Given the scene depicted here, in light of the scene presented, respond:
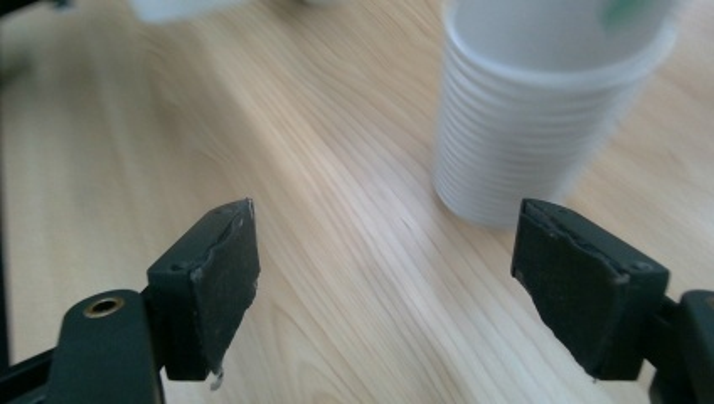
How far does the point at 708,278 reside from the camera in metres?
0.165

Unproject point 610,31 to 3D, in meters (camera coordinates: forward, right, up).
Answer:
(0.101, 0.071, 0.047)

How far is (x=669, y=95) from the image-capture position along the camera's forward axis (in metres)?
0.223

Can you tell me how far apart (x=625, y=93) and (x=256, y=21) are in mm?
295

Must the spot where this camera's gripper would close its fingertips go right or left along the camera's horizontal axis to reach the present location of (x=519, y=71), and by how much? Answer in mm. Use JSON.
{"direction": "right", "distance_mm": 42}

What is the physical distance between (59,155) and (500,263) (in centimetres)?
30.3

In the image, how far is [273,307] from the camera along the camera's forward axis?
18.3 centimetres

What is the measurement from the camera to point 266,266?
195 mm

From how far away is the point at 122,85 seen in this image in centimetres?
29.7

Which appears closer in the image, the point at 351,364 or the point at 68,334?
the point at 68,334

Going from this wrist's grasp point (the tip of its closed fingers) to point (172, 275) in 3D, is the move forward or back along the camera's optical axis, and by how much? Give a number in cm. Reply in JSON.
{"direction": "back", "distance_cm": 5.0}

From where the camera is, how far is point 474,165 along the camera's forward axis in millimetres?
158

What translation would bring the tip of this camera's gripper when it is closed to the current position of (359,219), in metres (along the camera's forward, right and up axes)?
(0.091, -0.007, -0.003)

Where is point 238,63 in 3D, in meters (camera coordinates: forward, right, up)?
(0.294, -0.095, 0.112)

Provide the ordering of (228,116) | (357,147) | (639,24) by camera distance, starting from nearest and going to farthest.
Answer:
(639,24), (357,147), (228,116)

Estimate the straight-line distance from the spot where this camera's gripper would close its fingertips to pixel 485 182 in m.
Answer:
0.073

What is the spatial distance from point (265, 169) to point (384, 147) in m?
0.076

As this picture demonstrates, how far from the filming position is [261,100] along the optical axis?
0.874 feet

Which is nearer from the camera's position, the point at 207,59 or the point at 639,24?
the point at 639,24

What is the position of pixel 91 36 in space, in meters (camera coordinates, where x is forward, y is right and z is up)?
(0.343, -0.250, 0.157)

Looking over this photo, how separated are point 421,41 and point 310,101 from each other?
0.329 feet

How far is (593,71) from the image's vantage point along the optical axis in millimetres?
111

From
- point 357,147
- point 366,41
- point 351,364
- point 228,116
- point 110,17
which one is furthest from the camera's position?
point 110,17

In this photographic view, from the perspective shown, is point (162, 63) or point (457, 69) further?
point (162, 63)

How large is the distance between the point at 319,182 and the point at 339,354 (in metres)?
0.098

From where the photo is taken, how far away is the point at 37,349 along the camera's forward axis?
7.32 inches

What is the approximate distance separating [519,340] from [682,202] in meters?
0.116
